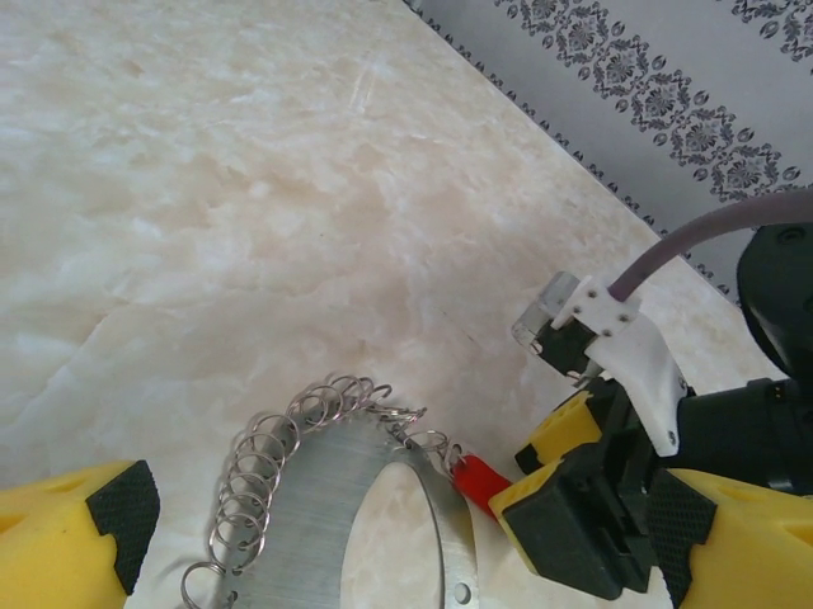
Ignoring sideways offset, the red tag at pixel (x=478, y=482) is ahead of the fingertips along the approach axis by 130 mm.
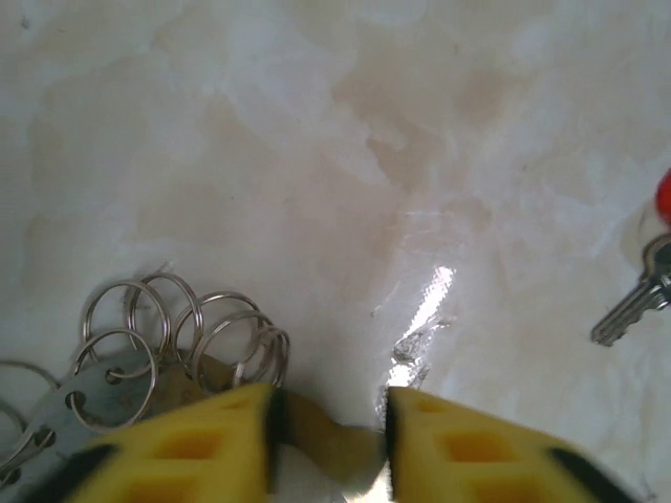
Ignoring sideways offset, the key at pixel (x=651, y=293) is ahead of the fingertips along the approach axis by 50 mm.
